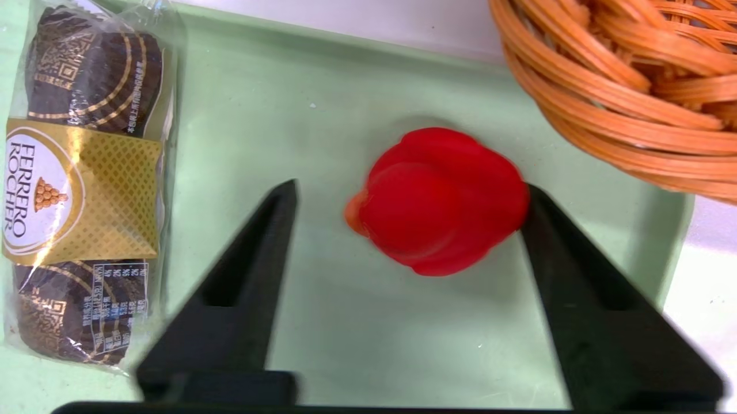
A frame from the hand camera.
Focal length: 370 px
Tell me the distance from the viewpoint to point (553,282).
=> ~0.092 m.
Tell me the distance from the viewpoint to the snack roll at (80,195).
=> ~0.111 m.
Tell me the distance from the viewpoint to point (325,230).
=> ~0.138 m.
